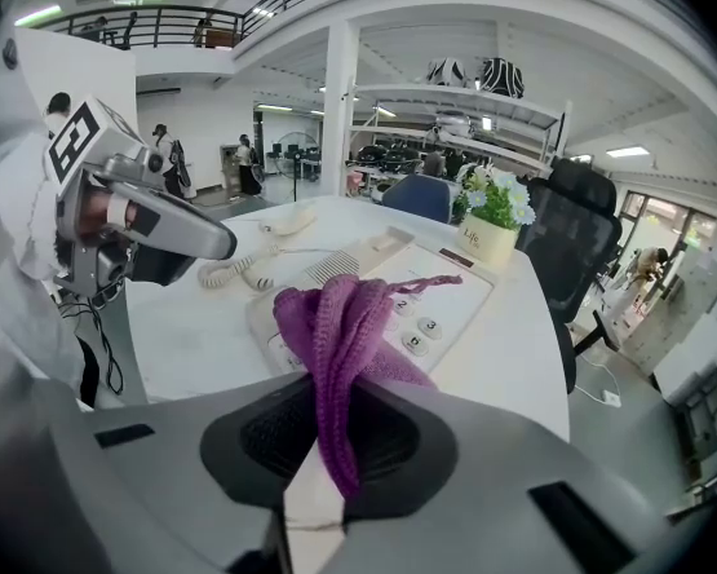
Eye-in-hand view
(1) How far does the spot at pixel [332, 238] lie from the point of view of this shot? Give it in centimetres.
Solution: 38.1 cm
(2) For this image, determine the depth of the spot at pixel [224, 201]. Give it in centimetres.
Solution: 313.6 cm
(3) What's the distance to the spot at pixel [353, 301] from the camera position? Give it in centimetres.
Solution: 10.5 cm
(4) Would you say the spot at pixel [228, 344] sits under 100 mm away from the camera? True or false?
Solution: false
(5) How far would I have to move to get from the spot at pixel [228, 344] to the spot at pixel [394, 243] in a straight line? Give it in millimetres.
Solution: 211 mm
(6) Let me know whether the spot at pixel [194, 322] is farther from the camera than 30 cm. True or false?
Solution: false
